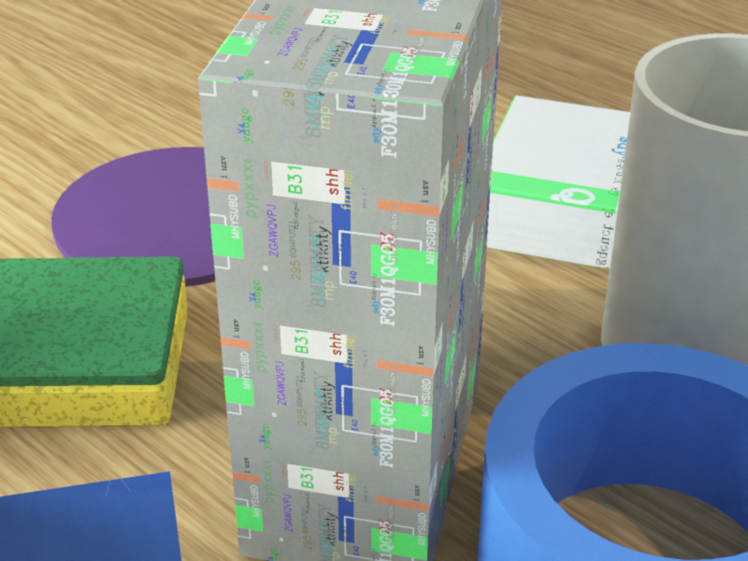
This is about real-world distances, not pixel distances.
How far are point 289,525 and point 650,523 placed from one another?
0.115 metres

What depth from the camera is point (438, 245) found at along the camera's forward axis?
1.050 feet

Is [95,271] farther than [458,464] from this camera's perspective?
Yes

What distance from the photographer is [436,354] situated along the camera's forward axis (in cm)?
34.4

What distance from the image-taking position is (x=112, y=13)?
72.3 centimetres

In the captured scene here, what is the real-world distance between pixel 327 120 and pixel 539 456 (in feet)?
0.461

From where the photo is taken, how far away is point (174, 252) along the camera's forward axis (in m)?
0.530

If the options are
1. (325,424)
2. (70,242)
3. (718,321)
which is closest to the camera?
(325,424)

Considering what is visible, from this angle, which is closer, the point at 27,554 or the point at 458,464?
the point at 27,554

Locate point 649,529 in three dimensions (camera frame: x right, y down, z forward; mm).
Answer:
(87, 78, 414)

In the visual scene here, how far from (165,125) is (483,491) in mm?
307

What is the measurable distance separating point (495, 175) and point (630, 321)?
9.9 centimetres

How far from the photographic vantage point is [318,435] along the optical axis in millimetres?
366

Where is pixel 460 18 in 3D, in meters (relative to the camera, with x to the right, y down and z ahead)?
(0.022, -0.066, 0.333)

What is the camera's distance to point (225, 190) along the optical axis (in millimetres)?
325

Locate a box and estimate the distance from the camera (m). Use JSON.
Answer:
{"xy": [557, 180], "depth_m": 0.526}

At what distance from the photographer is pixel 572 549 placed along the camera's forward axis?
34.3 centimetres

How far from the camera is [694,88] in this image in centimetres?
46.1
